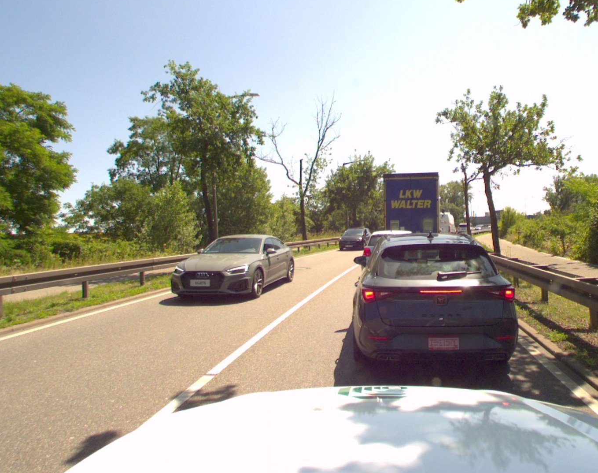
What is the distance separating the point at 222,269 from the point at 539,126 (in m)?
12.7

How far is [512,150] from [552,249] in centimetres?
570

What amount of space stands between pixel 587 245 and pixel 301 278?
9.53m

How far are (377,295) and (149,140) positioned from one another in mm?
45091

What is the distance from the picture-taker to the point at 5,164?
72.9 feet

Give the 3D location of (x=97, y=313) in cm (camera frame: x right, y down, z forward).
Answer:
(-354, 137, 851)

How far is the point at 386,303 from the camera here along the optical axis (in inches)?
156

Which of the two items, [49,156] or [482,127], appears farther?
[49,156]

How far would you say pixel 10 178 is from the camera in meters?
22.8

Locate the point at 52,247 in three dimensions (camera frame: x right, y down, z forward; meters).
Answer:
(-11.40, 0.48, 22.56)

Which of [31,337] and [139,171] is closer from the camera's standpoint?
[31,337]

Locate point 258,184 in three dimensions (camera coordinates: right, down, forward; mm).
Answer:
(-2511, -3621, 30356)

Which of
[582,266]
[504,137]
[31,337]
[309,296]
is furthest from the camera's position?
[504,137]

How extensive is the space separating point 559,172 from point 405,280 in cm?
1136

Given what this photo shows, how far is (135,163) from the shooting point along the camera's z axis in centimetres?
4477

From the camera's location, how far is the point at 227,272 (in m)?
10.1

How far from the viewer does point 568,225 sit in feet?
64.7

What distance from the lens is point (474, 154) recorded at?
14587mm

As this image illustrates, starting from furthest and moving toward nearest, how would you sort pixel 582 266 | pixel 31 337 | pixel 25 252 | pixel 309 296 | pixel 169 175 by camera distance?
pixel 169 175, pixel 25 252, pixel 582 266, pixel 309 296, pixel 31 337

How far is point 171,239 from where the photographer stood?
27465 mm

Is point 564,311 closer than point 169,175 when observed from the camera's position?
Yes

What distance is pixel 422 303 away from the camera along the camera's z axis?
3.85m

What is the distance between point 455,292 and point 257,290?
22.7ft
